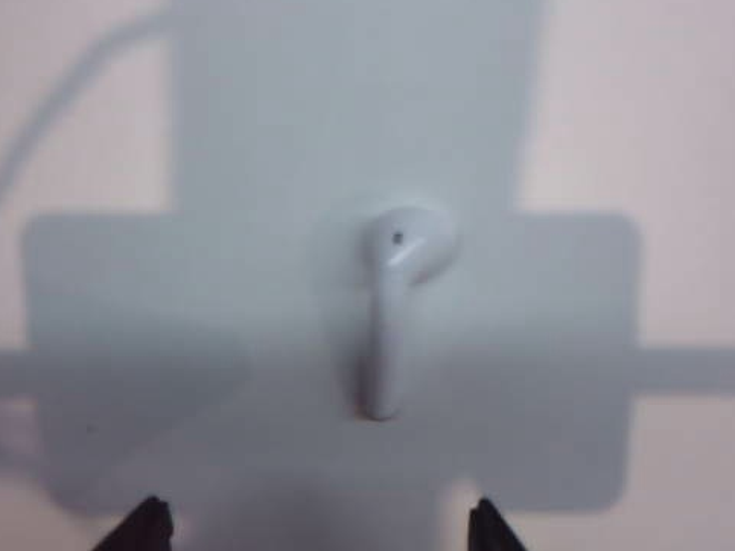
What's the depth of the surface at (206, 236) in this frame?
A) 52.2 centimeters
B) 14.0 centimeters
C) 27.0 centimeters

B

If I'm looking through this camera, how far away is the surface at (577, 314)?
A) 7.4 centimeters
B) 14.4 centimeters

B

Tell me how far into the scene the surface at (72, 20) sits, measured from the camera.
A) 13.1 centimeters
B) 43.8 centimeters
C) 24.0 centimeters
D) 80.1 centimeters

A

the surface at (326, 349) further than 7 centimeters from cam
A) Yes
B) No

A

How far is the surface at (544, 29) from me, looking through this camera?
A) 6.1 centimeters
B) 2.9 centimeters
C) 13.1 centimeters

C

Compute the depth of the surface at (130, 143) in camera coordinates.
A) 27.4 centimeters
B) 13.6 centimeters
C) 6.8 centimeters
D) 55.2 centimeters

B

